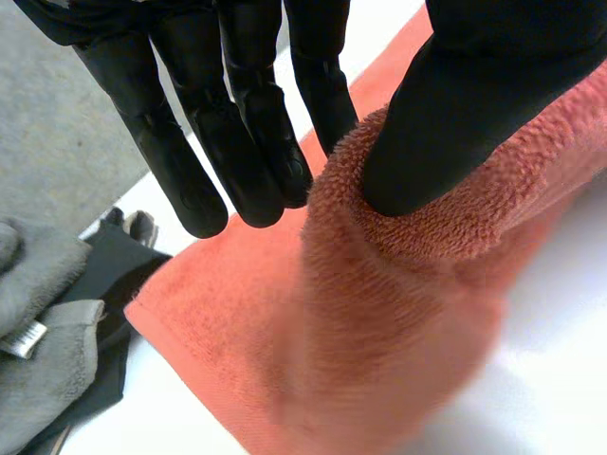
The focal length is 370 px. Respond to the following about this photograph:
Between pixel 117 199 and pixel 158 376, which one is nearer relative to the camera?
pixel 158 376

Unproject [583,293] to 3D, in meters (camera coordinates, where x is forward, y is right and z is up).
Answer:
(0.156, 0.118, -0.027)

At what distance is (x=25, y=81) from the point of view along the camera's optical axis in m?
0.510

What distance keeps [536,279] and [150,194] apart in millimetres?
502

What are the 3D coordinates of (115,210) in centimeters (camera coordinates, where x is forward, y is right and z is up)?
(41.4, -21.1, 2.2)

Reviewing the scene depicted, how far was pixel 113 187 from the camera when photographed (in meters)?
0.611

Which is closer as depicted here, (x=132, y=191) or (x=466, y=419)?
(x=466, y=419)

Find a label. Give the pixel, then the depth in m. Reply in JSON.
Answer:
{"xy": [23, 339], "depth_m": 0.267}

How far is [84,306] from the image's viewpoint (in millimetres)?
270

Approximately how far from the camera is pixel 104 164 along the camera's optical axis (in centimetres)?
59.5

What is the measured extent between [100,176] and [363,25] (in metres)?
0.476

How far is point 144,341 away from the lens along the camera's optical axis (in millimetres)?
293

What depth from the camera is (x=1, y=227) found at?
34.0 centimetres

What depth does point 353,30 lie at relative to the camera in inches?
22.29

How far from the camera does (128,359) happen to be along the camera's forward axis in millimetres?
289

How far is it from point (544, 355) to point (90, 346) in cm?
27.1

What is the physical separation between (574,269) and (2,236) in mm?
422
